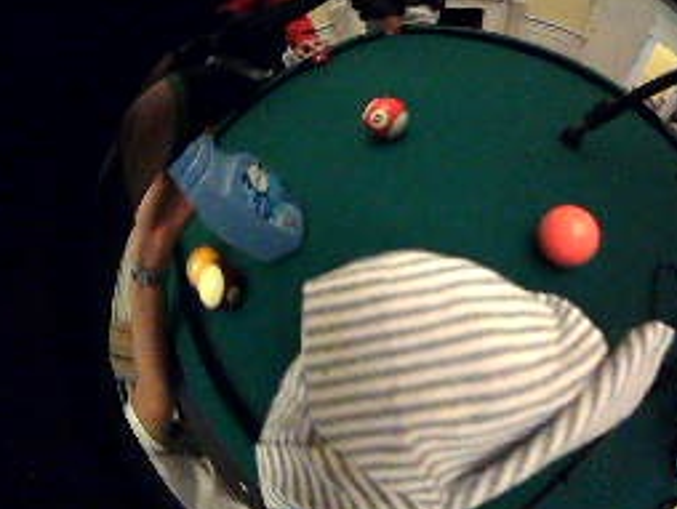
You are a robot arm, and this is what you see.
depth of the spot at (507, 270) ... 16 cm
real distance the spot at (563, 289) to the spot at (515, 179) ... 14 cm
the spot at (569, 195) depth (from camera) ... 14 cm
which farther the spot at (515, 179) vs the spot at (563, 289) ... The spot at (515, 179)
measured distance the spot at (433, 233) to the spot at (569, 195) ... 18 cm
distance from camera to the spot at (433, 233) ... 20 cm
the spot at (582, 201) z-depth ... 13 cm
